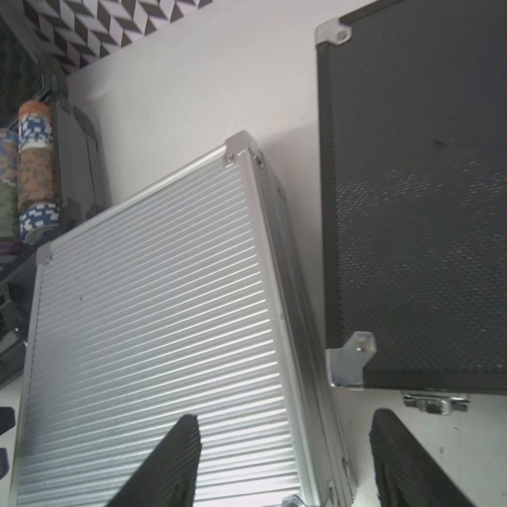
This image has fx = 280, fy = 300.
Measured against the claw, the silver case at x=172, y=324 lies left.
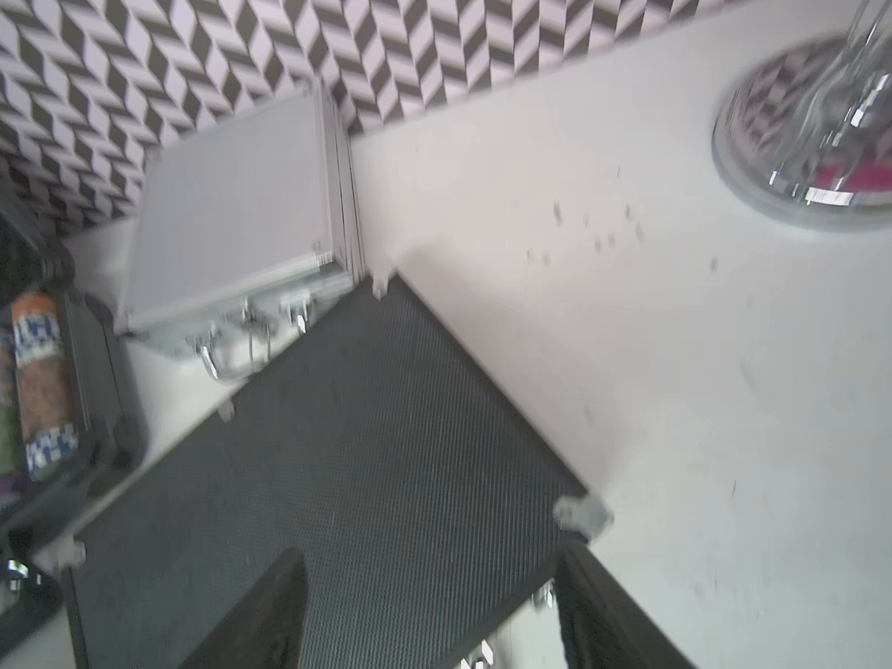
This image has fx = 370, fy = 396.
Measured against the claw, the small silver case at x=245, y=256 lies left.
